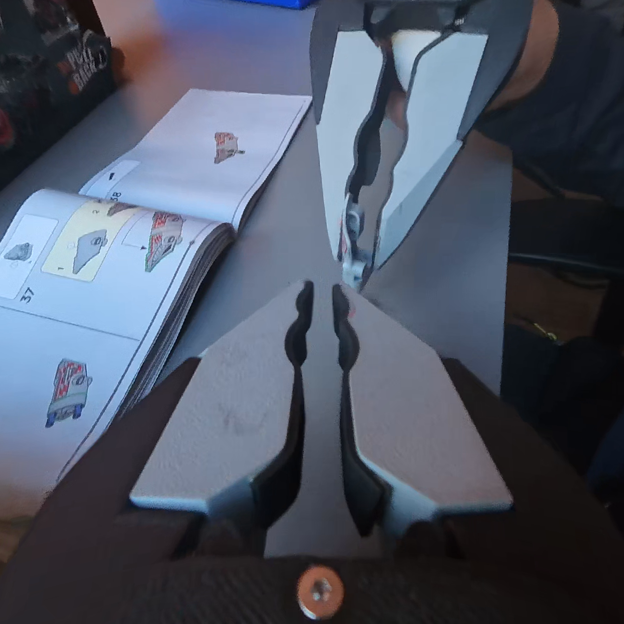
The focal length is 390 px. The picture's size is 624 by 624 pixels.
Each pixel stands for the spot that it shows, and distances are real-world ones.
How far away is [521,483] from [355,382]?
3.8 cm

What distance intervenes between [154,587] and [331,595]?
23 millimetres

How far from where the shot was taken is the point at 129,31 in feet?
1.67

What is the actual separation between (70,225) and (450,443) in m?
0.25

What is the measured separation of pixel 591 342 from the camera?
1.258 ft

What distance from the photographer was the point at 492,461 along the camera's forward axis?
0.225 ft

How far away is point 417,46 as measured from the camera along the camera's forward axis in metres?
0.18

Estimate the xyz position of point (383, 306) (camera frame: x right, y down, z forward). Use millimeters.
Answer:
(43, -3, 221)

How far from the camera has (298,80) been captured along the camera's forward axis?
402 mm

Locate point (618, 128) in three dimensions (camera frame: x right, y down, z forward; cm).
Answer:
(21.1, -12.5, 26.1)

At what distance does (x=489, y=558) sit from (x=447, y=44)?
183 millimetres

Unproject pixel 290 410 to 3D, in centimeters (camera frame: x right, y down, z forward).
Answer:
(-0.4, 2.1, 8.1)

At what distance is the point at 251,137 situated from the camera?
13.32 inches

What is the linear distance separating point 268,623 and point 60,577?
0.03 meters

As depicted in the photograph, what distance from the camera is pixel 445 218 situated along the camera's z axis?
264 millimetres

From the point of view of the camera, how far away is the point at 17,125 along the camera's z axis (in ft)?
1.03

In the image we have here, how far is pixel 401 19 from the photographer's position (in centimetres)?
17.5
